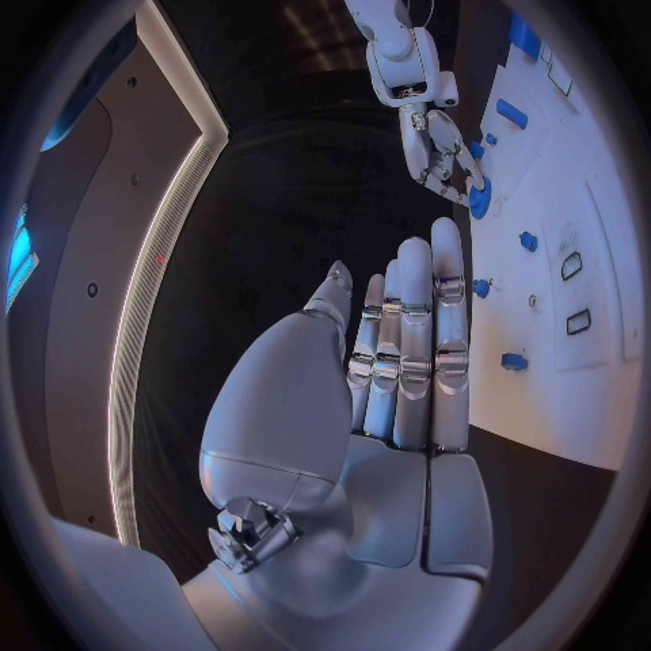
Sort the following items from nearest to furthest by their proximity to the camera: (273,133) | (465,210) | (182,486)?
(465,210)
(182,486)
(273,133)

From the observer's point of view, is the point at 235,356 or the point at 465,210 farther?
the point at 235,356

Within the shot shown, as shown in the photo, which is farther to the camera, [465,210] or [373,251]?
[373,251]

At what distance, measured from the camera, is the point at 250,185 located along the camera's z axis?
0.866 meters

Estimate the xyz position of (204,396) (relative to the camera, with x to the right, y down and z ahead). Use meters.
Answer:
(-0.596, 0.266, 0.746)

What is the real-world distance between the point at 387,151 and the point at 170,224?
1.441m

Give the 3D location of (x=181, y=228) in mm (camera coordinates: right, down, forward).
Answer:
(-1051, -562, 1000)

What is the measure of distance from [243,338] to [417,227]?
824mm

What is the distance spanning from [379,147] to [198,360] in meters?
1.266

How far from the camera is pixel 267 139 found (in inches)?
35.41

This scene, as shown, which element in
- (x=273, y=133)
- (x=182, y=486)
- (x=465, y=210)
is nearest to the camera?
(x=465, y=210)

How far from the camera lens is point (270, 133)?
2.966 ft

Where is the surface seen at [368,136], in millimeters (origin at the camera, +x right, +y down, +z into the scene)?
(214, -834, 797)

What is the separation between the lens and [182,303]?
855mm

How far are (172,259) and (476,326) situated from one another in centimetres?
146.8

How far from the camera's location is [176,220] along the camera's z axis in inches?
38.30

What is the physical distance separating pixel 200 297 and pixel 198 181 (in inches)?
32.54

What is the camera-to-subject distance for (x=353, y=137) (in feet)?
2.645

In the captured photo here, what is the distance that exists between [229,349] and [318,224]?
1.931ft

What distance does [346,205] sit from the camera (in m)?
0.755

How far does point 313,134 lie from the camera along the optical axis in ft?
2.770

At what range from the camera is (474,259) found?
0.245 metres
